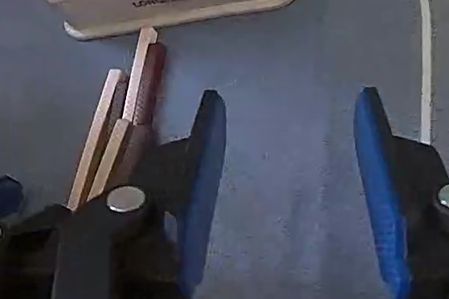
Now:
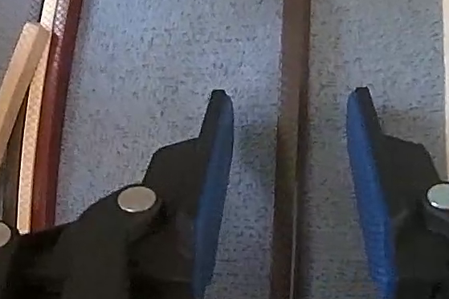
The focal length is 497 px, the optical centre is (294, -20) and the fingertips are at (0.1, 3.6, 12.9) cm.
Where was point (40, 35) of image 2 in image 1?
[122, 126]
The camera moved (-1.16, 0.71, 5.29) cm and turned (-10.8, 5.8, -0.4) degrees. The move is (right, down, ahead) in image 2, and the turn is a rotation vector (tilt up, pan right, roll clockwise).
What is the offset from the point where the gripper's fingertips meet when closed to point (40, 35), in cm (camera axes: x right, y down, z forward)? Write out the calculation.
Same point in image 1: (122, 126)
Lens distortion: too large to triangulate
Depth by eye ≈ 14.3 cm
Right of the camera ≈ -8.1 cm
Down from the camera ≈ 1.8 cm
Offset = (right, down, depth) - fingertips = (-8.1, 1.8, 14.3) - (0.1, 3.6, 12.9) = (-8.2, -1.8, 1.4) cm
Between the fingers? no
